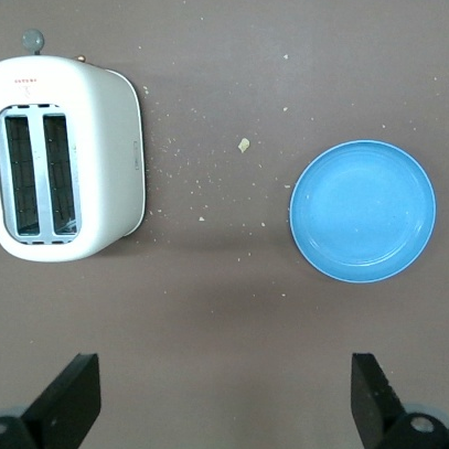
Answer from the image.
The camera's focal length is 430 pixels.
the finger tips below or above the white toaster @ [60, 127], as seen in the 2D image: below
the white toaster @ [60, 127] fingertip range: 40.0 centimetres
